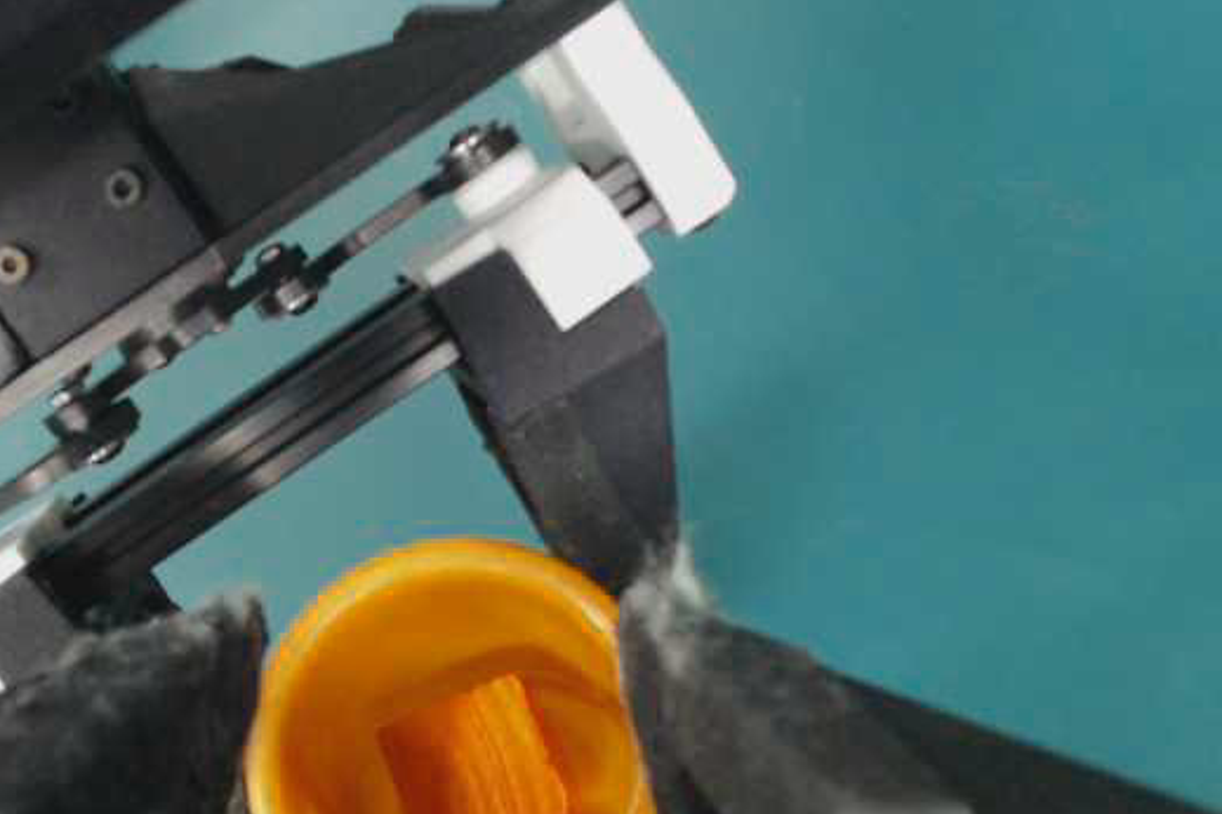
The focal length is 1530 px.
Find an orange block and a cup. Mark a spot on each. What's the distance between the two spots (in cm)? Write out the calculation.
Orange block: at (474, 777), depth ~ 18.3 cm
Cup: at (307, 702), depth ~ 17.3 cm
Offset in the image plane ~ 2.1 cm
Depth offset = 18.3 - 17.3 = 1.0 cm
Straight-line distance = sqrt(offset in the image plane**2 + depth offset**2) = sqrt(2.1**2 + 1.0**2) = 2.3 cm
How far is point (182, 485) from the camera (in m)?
0.201
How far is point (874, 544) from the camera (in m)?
0.320
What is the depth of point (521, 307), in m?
0.182
